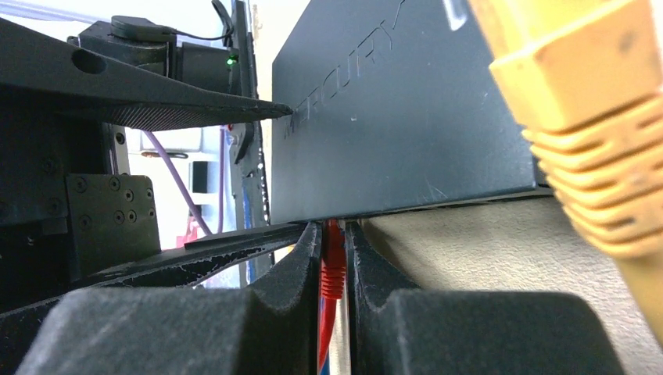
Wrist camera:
* **measured distance the point at (500, 141) to the point at (115, 231) (centimeters):** 15.2
* **distant one of the point at (90, 108), the point at (560, 257):** point at (90, 108)
* **larger camera distance the point at (500, 141) or the point at (115, 231):** point at (115, 231)
* **nearest to cam (the point at (73, 153)|the point at (542, 69)):** point at (542, 69)
* **the point at (446, 168) depth estimate (centimeters):** 7.4
